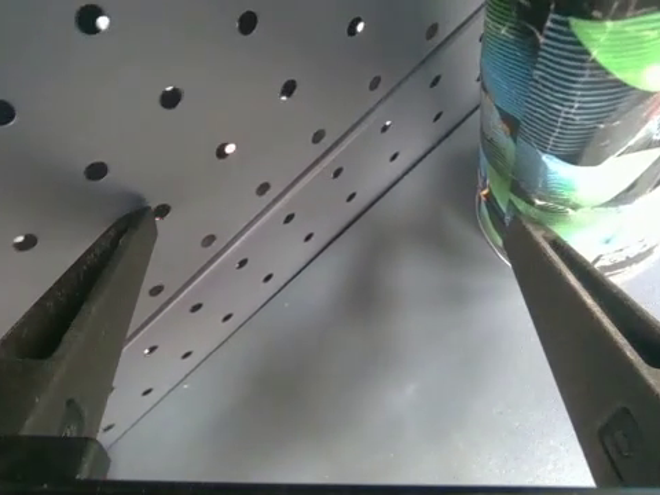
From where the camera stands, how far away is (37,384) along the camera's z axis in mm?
71

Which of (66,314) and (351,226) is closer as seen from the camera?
(66,314)

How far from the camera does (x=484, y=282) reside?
0.186 metres

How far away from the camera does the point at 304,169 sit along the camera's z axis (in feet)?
0.511

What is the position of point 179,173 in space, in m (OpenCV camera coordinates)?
(-0.041, -0.020, 0.121)

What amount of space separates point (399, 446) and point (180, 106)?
14.4 cm

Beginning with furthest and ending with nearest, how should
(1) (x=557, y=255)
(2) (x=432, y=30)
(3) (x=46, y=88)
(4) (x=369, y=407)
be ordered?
(4) (x=369, y=407), (2) (x=432, y=30), (1) (x=557, y=255), (3) (x=46, y=88)

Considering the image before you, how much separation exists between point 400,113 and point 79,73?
116 millimetres

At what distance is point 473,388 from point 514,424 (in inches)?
0.71

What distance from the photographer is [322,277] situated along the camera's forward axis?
203mm

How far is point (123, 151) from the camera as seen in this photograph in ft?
0.342

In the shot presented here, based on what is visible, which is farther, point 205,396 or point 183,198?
point 205,396

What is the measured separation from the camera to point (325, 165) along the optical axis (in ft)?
0.532

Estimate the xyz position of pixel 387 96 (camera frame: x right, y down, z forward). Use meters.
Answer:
(0.020, -0.052, 0.159)

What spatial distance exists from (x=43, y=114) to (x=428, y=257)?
0.150 metres

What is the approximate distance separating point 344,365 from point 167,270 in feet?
0.279

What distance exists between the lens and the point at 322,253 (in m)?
0.206

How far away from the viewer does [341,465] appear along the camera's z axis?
0.581 feet

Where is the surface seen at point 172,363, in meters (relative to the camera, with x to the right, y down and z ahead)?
(-0.068, 0.050, 0.188)

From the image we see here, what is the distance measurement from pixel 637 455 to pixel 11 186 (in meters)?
0.133

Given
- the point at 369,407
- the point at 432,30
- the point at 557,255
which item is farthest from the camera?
the point at 369,407

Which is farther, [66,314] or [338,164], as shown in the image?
[338,164]

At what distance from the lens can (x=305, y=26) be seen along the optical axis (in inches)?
4.53
